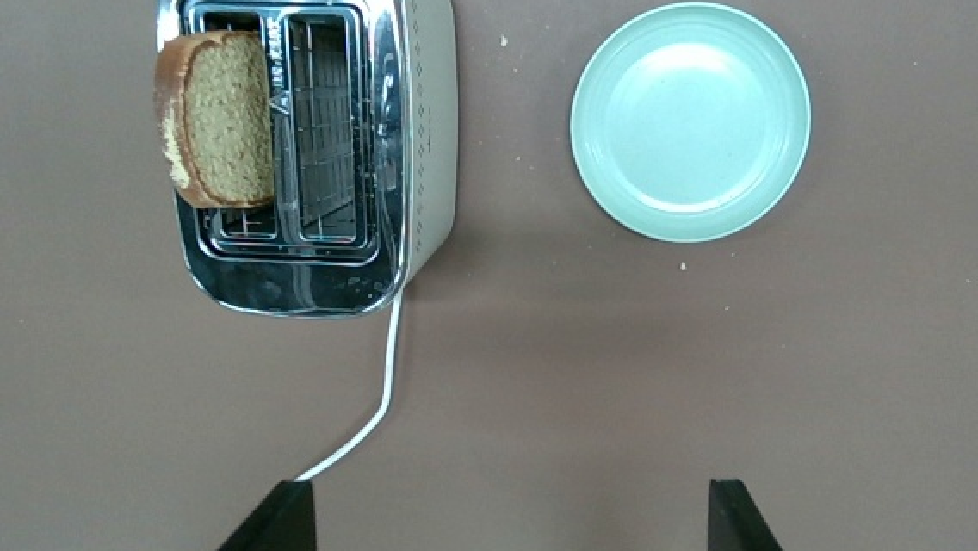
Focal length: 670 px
> I want to add a text label beside the toaster on its side facing the gripper. Should it go to the left or right of the toaster?
right
> From the camera's view, which way would the toaster have to be slid to move it toward the gripper, left or right?
right
